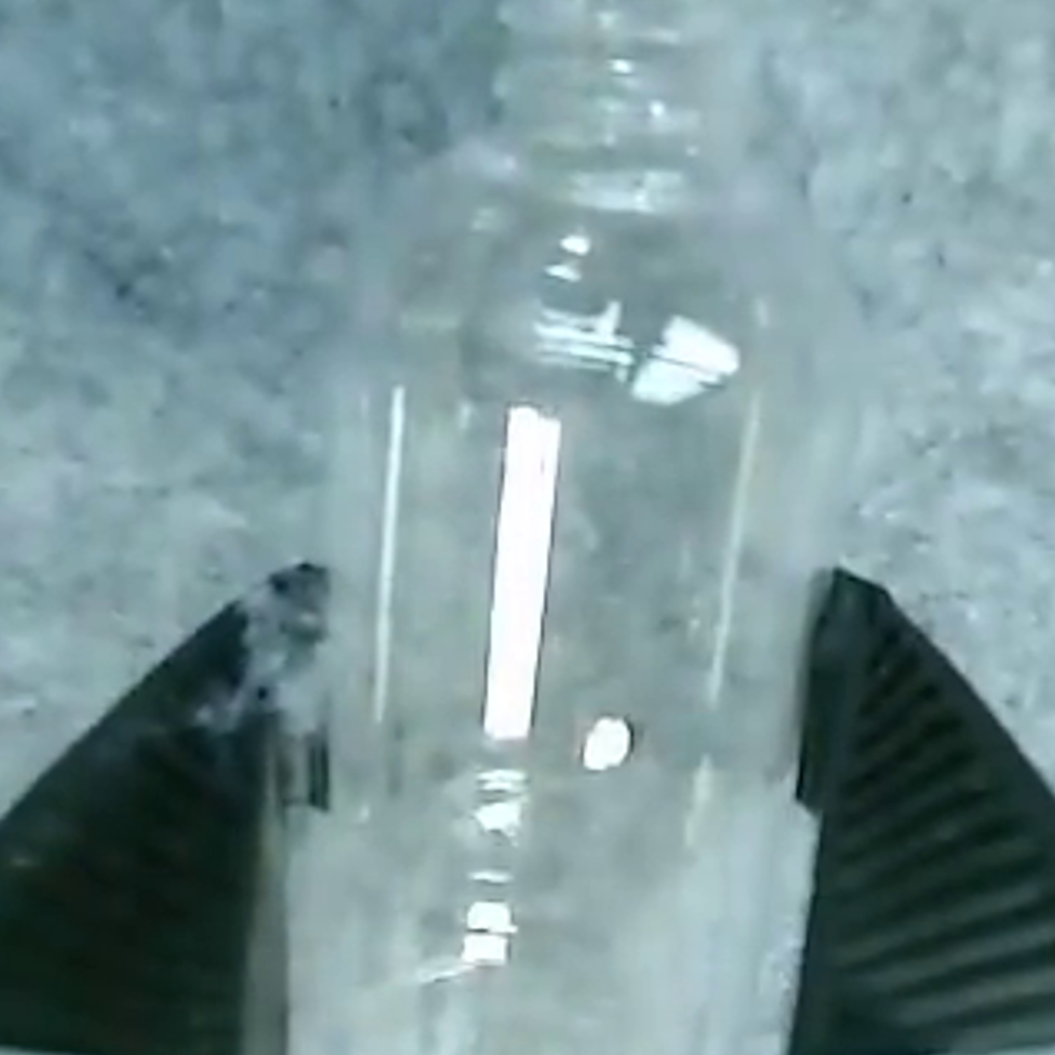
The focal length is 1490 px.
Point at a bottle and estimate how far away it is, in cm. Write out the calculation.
Position in the image: (592, 422)
Endpoints: (332, 518), (824, 563)
Size in the image = sqrt((824 - 332)^2 + (563 - 518)^2) = 494 px
True size ≈ 4.4 cm
Depth = focal length * true size / size in the image = 1490 * 4.4 / 494 = 13.3 cm
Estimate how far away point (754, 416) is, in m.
0.127
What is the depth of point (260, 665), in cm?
10.9
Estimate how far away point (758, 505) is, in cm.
12.9
